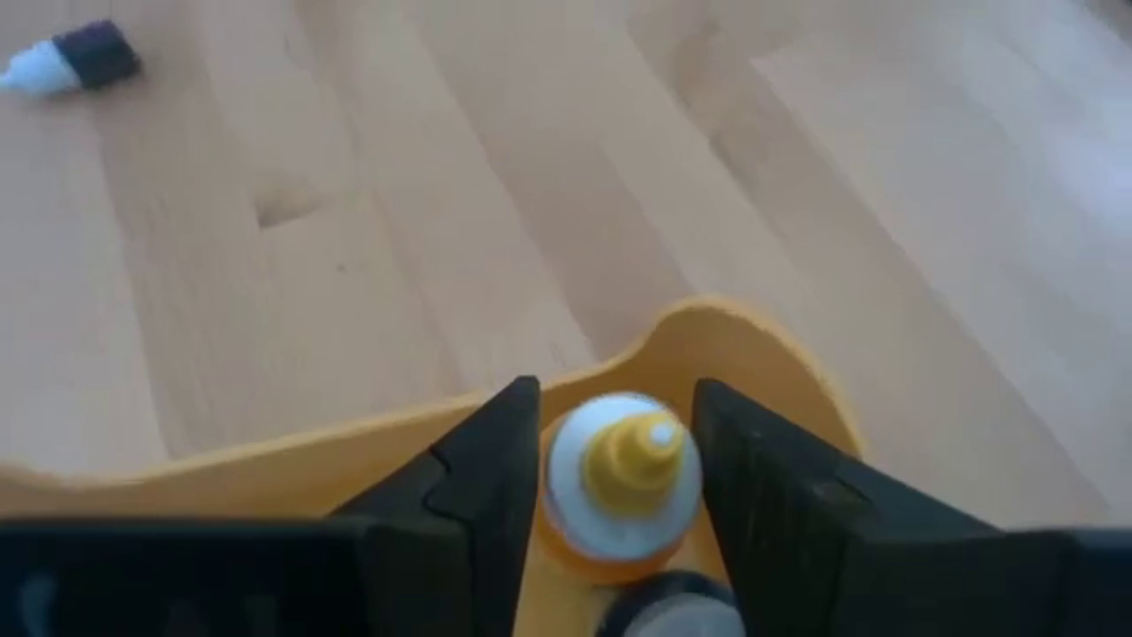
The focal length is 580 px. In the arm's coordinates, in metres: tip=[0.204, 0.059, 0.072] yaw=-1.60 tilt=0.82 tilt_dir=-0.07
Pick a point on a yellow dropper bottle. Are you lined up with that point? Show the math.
Yellow dropper bottle: at (616, 476)
Spot straight below the gripper: (620, 415)
Offset right in the picture ≈ -0.003 m
Offset up in the picture ≈ -0.014 m
Picture right, in the arm's axes = (cos(yaw), sin(yaw)) = (cos(-1.60), sin(-1.60)) = (-0.029, -1.000)
Picture up, in the arm's axes = (-sin(yaw), cos(yaw)) = (1.000, -0.029)
Move = offset right × picture right + offset up × picture up = -0.003 × (-0.029, -1.000) + (-0.014) × (1.000, -0.029) = (-0.014, 0.003) m
Target = tip + move = (0.204, 0.059) + (-0.014, 0.003) = (0.190, 0.062) m
Length of the move = √((-0.014)² + 0.003²) = 0.014 m
Lined up (within 0.02 m)? 0.014 < 0.02, so yes
